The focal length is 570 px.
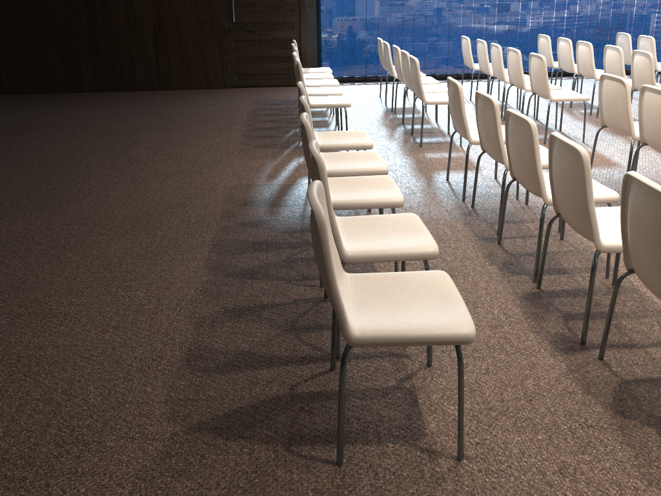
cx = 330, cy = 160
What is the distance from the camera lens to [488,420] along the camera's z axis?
210 cm

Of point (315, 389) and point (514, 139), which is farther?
point (514, 139)

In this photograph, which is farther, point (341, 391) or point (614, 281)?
point (614, 281)

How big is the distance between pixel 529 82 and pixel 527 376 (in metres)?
4.98

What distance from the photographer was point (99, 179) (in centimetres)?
494

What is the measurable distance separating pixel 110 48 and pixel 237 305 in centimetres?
751

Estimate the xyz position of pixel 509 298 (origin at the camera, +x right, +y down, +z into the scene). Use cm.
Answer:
(93, 71, 293)

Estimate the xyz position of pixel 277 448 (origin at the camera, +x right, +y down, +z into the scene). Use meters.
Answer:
(-0.19, 1.01, 1.99)

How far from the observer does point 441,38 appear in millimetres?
9801

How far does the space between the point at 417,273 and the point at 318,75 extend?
223 inches

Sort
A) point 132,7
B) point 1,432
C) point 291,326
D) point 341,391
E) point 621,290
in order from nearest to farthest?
point 341,391
point 1,432
point 291,326
point 621,290
point 132,7

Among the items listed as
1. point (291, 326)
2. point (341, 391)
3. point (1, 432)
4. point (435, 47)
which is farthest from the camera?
point (435, 47)

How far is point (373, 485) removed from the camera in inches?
72.3

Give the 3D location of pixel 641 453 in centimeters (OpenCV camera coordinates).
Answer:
(107, 100, 194)

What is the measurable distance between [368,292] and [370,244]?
1.37 ft

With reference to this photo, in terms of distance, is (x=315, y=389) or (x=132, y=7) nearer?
(x=315, y=389)

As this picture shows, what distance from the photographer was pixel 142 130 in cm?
673

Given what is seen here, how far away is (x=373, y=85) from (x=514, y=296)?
6.97 m

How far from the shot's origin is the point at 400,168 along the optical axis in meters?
5.11

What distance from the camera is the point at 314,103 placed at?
5.64 m

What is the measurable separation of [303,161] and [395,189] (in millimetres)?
2279

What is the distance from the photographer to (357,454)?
6.42 feet

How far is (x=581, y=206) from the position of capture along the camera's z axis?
247 cm
